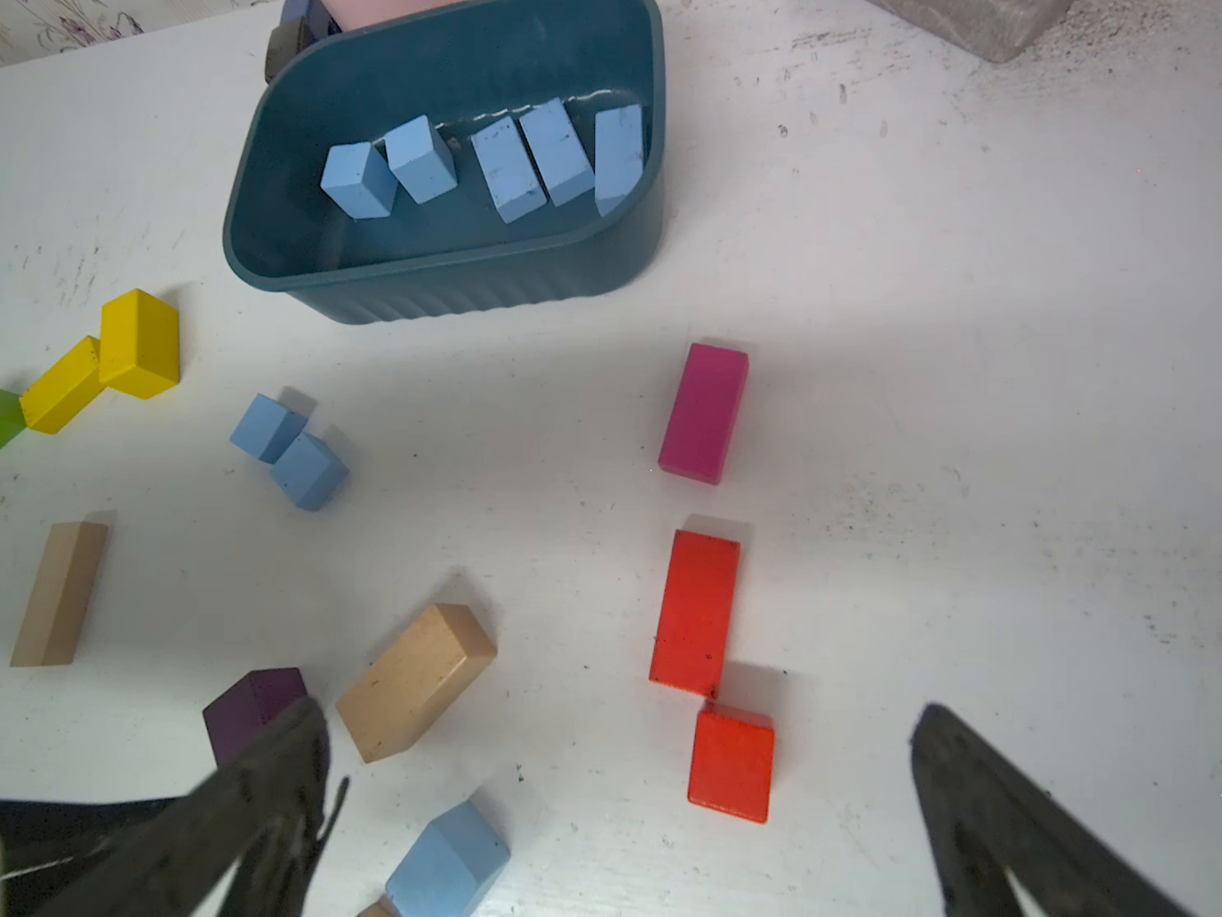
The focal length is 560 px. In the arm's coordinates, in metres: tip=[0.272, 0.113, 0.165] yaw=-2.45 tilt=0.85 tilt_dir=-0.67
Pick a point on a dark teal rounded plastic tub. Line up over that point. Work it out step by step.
Dark teal rounded plastic tub: pixel (462, 64)
Going straight down, the gripper lands at: (703, 683)
Error right in the picture ≈ -0.132 m
Error up in the picture ≈ 0.326 m
Picture right, in the arm's axes = (cos(yaw), sin(yaw)) = (cos(-2.45), sin(-2.45)) = (-0.770, -0.638)
Picture up, in the arm's axes = (-sin(yaw), cos(yaw)) = (0.638, -0.770)
Move = error right × picture right + error up × picture up = -0.132 × (-0.770, -0.638) + 0.326 × (0.638, -0.770) = (0.310, -0.167) m
Goal = tip + move = (0.272, 0.113) + (0.310, -0.167) = (0.582, -0.054) m
Length of the move = √(0.310² + (-0.167)²) = 0.352 m
Lined up before moving (within 0.02 m)? 0.352 ≥ 0.02, so no
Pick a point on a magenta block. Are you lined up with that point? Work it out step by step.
Magenta block: pixel (698, 435)
Going straight down, the gripper lands at: (703, 683)
Error right in the picture ≈ 0.001 m
Error up in the picture ≈ 0.100 m
Picture right, in the arm's axes = (cos(yaw), sin(yaw)) = (cos(-2.45), sin(-2.45)) = (-0.770, -0.638)
Picture up, in the arm's axes = (-sin(yaw), cos(yaw)) = (0.638, -0.770)
Move = error right × picture right + error up × picture up = 0.001 × (-0.770, -0.638) + 0.100 × (0.638, -0.770) = (0.063, -0.078) m
Goal = tip + move = (0.272, 0.113) + (0.063, -0.078) = (0.335, 0.035) m
Length of the move = √(0.063² + (-0.078)²) = 0.100 m
Lined up (within 0.02 m)? 0.100 ≥ 0.02, so no
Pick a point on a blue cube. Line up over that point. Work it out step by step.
Blue cube: pixel (418, 153)
Going straight down, the gripper lands at: (703, 683)
Error right in the picture ≈ -0.160 m
Error up in the picture ≈ 0.274 m
Picture right, in the arm's axes = (cos(yaw), sin(yaw)) = (cos(-2.45), sin(-2.45)) = (-0.770, -0.638)
Picture up, in the arm's axes = (-sin(yaw), cos(yaw)) = (0.638, -0.770)
Move = error right × picture right + error up × picture up = -0.160 × (-0.770, -0.638) + 0.274 × (0.638, -0.770) = (0.298, -0.109) m
Goal = tip + move = (0.272, 0.113) + (0.298, -0.109) = (0.570, 0.004) m
Length of the move = √(0.298² + (-0.109)²) = 0.317 m
Lined up before moving (within 0.02 m)? 0.317 ≥ 0.02, so no
